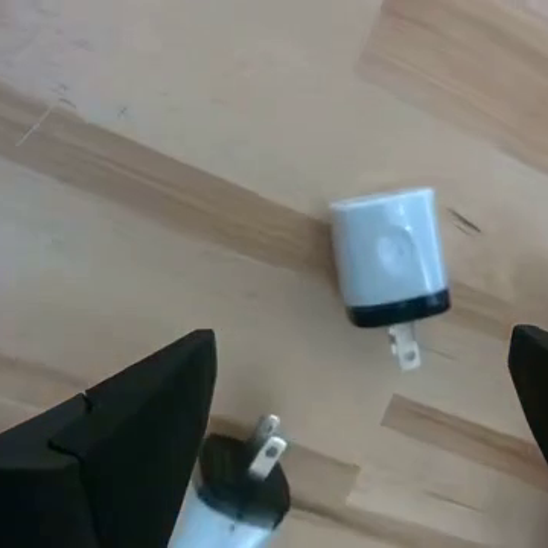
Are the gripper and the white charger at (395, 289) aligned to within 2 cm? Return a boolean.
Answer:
True
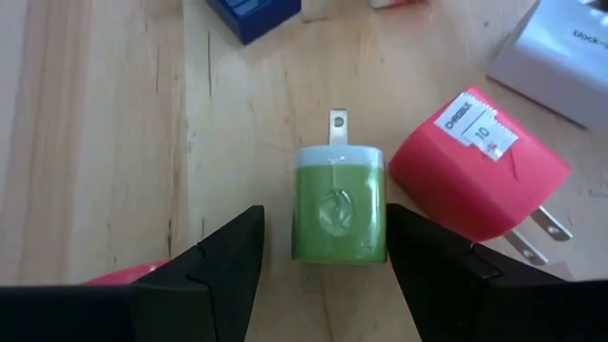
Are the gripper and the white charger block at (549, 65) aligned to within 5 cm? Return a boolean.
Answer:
False
